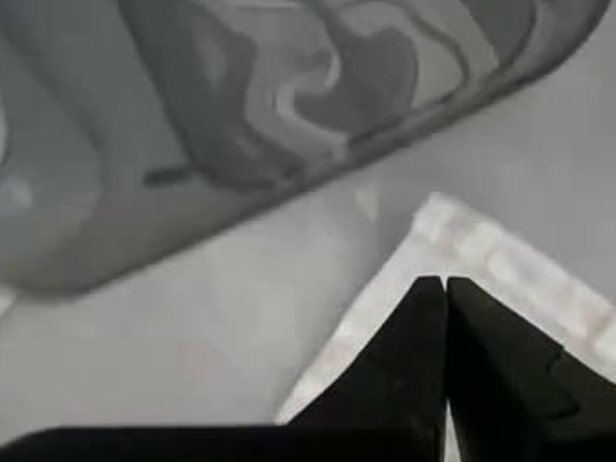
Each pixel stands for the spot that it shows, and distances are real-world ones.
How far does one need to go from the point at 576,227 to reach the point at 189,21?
5.40 inches

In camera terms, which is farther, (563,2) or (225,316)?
(225,316)

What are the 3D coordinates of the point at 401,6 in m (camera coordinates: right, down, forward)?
(0.028, -0.066, 0.170)

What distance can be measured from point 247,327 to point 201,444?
0.17 m

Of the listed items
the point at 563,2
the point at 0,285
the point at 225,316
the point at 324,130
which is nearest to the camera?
the point at 563,2

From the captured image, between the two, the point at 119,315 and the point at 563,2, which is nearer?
the point at 563,2

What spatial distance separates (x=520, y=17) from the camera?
0.16 meters

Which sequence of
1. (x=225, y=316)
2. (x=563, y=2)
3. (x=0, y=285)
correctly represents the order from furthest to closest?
(x=0, y=285)
(x=225, y=316)
(x=563, y=2)

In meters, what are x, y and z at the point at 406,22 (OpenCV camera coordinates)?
(0.029, -0.062, 0.170)

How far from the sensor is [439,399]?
0.208 feet

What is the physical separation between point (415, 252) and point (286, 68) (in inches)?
2.76

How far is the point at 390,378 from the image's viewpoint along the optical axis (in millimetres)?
68

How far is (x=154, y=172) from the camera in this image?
209mm

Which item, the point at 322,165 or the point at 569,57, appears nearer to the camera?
the point at 569,57

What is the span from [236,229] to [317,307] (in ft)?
0.12

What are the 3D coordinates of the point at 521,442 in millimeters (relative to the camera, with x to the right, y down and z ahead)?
(22, 22, 60)

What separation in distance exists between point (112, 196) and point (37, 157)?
0.101ft

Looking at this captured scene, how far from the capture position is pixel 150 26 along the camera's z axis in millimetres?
200

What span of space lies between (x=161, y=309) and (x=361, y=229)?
0.08 m

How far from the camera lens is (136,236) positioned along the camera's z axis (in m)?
0.22

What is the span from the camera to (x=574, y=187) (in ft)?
0.53

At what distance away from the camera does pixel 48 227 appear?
8.96 inches

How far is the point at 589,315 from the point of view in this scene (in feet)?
0.54
